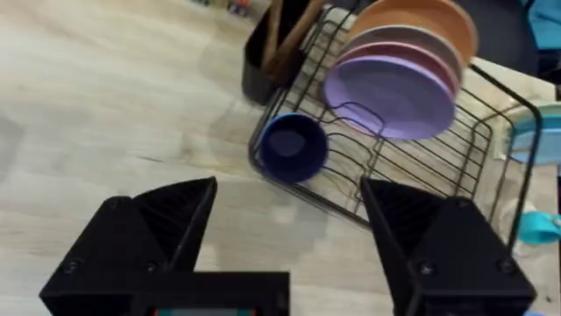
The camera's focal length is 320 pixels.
The point at x=131, y=103 is how far from the camera in inches? No need to be exact. Write numbers in words. Answer: Seventeen inches
Give the depth of the point at x=377, y=44 relative to the camera. [inches] No need to be exact. Write numbers in words. Answer: Fifteen inches
Distance to the point at x=498, y=18 exceeds distance to the point at x=26, y=21 by how much in inches? No need to be exact. Write numbers in words. Answer: Thirty-three inches
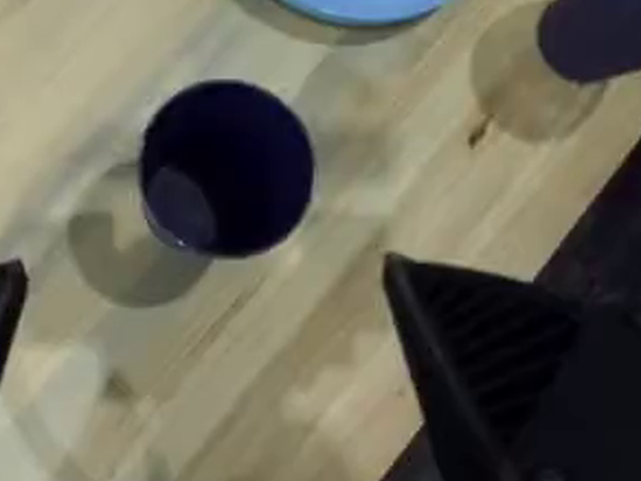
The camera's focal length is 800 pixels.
The navy cup @ x=227, y=170 is how far from the camera in inches? No need to be exact. Write numbers in words. Answer: Sixteen inches
Give the depth of the point at x=312, y=273 relative to the camera. [inches] No need to be exact. Write numbers in words. Answer: Seventeen inches
Distance to the point at x=538, y=64 exceeds distance to the point at x=121, y=381 by how much in inches? No need to be exact. Write numbers in words. Answer: Four inches
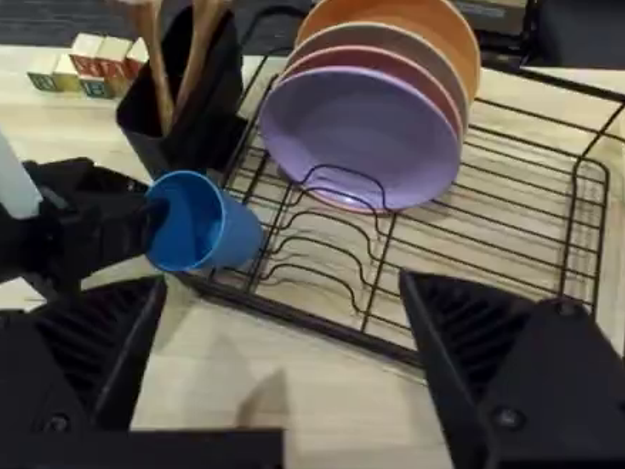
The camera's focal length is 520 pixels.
The point at x=577, y=288 is how far from the camera in inches? No need to be exact. Write numbers in words. Answer: Twenty inches
Give the depth of the point at x=534, y=120 relative to the camera. [inches] No need to be exact. Write numbers in words. Answer: Twenty-three inches
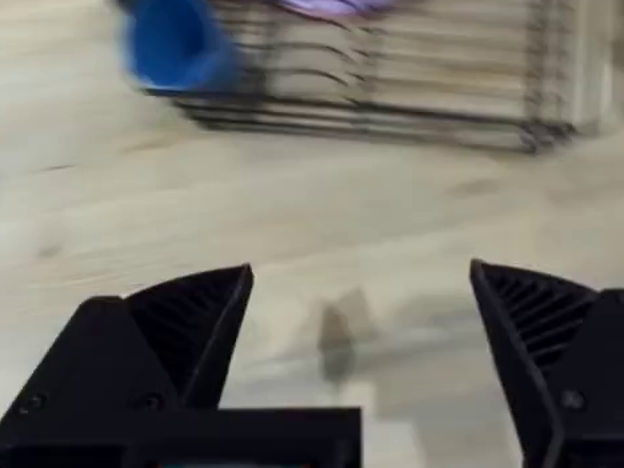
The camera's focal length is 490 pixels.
The rack @ x=455, y=108 is how far from the camera in inches? No need to be exact. Write numbers in words. Answer: Nineteen inches
Give the depth of the cup @ x=176, y=42 relative to the camera. [inches] No need to be exact. Write numbers in words. Answer: Eighteen inches
